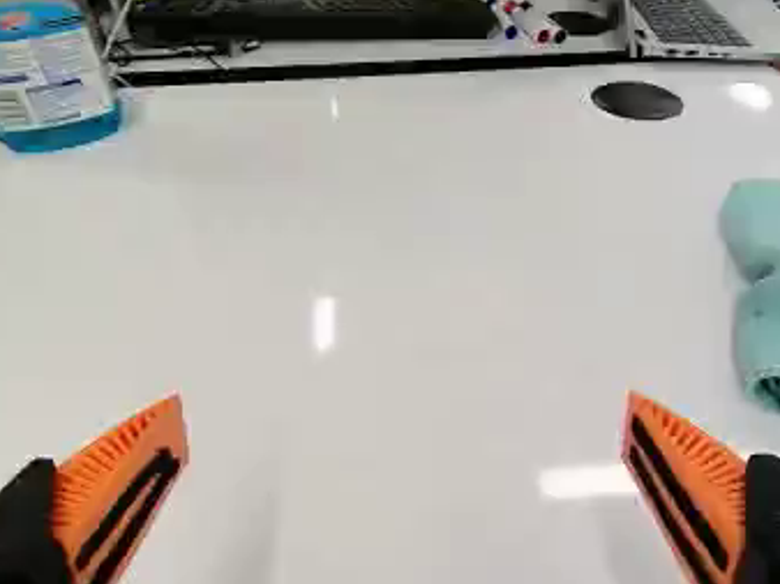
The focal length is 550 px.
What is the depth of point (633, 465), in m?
0.17
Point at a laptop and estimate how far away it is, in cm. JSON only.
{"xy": [677, 17], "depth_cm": 69.9}
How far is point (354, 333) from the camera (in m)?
0.32
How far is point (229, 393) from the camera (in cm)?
28.7
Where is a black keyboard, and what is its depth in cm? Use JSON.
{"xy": [174, 17], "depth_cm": 65.0}
